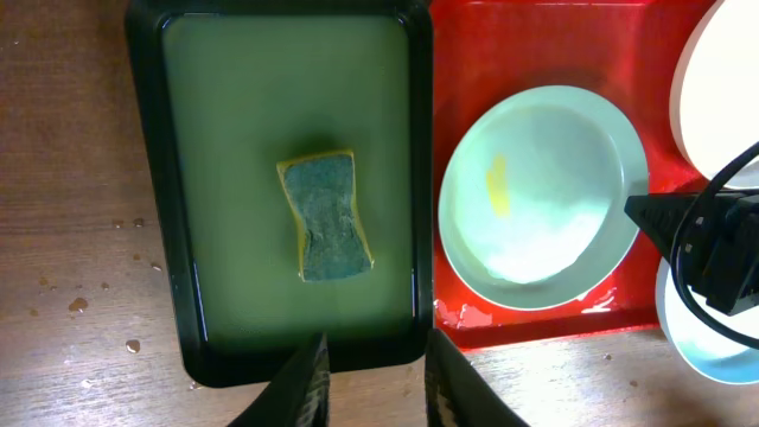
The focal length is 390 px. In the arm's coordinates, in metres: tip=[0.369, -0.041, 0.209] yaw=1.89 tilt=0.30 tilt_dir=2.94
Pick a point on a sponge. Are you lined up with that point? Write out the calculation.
Sponge: pixel (317, 177)
Going straight down, the gripper lands at: (340, 209)
Gap right in the image ≈ -0.017 m
Gap up in the image ≈ 0.023 m
Image right, in the arm's axes = (cos(yaw), sin(yaw)) = (cos(1.89), sin(1.89)) = (-0.314, 0.949)
Image up, in the arm's axes = (-sin(yaw), cos(yaw)) = (-0.949, -0.314)
Move = gap right * image right + gap up * image up = -0.017 * (-0.314, 0.949) + 0.023 * (-0.949, -0.314) = (-0.016, -0.023) m
Target = tip + move = (0.369, -0.041) + (-0.016, -0.023) = (0.353, -0.064) m
Length of the move = sqrt((-0.016)^2 + (-0.023)^2) = 0.028 m
Lined up (within 0.02 m)? 0.028 >= 0.02, so no
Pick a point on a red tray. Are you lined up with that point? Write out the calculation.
Red tray: pixel (515, 45)
Going straight down, the gripper lands at: (340, 209)
Gap right in the image ≈ 0.139 m
Gap up in the image ≈ 0.124 m
Image right, in the arm's axes = (cos(yaw), sin(yaw)) = (cos(1.89), sin(1.89)) = (-0.314, 0.949)
Image up, in the arm's axes = (-sin(yaw), cos(yaw)) = (-0.949, -0.314)
Move = gap right * image right + gap up * image up = 0.139 * (-0.314, 0.949) + 0.124 * (-0.949, -0.314) = (-0.161, 0.093) m
Target = tip + move = (0.369, -0.041) + (-0.161, 0.093) = (0.208, 0.052) m
Length of the move = sqrt((-0.161)^2 + 0.093^2) = 0.186 m
Lined up (within 0.02 m)? 0.186 >= 0.02, so no
